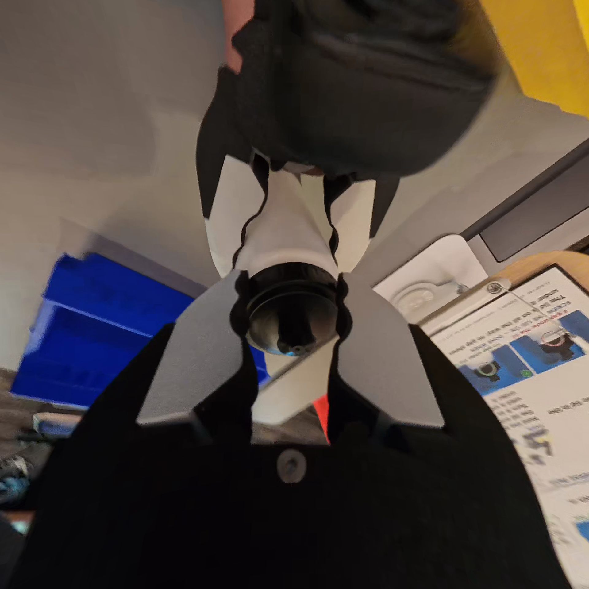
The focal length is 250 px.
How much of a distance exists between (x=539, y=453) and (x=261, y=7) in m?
0.398

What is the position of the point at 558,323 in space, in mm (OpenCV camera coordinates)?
(255, 28, 239)

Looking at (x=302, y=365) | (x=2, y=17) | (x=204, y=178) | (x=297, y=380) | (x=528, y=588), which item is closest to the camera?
(x=528, y=588)

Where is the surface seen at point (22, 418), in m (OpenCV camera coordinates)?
(-1.978, 0.901, 1.799)

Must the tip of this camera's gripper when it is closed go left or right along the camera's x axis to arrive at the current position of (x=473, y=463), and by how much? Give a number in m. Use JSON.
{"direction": "right", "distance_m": 0.039}

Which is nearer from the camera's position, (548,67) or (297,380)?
(548,67)

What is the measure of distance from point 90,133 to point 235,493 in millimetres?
330

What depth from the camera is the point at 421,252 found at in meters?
0.381

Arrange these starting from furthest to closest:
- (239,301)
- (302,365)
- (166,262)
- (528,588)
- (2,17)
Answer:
1. (302,365)
2. (166,262)
3. (2,17)
4. (239,301)
5. (528,588)

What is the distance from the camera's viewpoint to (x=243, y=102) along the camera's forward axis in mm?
107

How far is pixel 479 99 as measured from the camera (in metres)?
0.046

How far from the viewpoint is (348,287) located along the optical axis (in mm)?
112

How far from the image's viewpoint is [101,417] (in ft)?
0.198

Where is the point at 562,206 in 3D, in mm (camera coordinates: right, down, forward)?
(386, -127, 356)

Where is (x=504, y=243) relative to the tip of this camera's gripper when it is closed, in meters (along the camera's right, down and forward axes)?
(0.331, -0.069, 0.246)

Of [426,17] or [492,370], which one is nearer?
[426,17]

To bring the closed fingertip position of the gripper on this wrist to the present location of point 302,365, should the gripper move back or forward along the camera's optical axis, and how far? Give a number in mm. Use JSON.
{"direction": "forward", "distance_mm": 411}

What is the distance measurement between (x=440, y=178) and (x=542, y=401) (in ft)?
0.876

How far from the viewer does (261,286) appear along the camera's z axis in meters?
0.131

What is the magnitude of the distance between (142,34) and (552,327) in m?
0.448

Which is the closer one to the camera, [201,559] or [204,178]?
[201,559]

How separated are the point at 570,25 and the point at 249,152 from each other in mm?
221

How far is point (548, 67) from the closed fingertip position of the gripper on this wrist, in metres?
0.272

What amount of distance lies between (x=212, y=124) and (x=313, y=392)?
63.4 cm

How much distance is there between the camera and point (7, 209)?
273 mm

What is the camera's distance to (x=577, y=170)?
1.056 feet

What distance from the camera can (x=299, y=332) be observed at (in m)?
0.131
